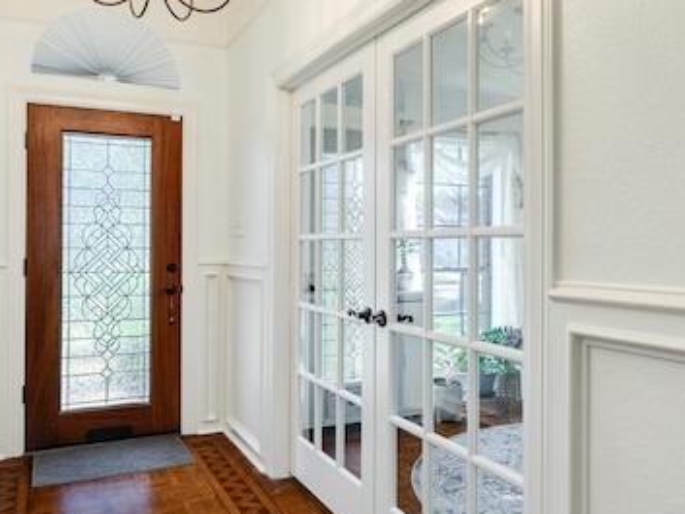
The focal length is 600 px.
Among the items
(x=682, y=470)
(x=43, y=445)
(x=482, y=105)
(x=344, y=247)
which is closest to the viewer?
(x=682, y=470)

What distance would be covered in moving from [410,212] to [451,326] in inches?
16.4

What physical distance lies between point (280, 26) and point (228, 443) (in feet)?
7.48

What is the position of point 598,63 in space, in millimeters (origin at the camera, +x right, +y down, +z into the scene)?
(534, -407, 1265)

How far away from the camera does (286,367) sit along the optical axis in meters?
2.92

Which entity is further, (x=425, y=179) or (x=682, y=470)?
(x=425, y=179)

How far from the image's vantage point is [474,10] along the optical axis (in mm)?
1702

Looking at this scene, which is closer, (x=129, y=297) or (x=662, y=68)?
(x=662, y=68)

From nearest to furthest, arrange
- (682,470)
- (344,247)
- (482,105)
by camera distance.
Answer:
1. (682,470)
2. (482,105)
3. (344,247)

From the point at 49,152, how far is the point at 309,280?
166cm

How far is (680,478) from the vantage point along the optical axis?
1139 millimetres

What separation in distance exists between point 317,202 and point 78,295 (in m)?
1.59

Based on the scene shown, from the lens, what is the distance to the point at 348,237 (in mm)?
2413

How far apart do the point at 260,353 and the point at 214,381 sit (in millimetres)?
670

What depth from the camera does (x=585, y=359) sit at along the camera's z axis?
4.32 ft

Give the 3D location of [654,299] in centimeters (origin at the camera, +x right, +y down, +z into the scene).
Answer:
(58, 8, 114)

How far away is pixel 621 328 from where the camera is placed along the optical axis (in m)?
1.22

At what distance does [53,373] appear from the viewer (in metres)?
3.27

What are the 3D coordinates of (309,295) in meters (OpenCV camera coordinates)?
(-0.16, 0.18, 2.80)

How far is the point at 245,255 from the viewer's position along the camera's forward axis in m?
3.31

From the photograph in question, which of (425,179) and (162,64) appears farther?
(162,64)

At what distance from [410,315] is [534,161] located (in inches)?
30.8

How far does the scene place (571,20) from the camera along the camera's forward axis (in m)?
1.32
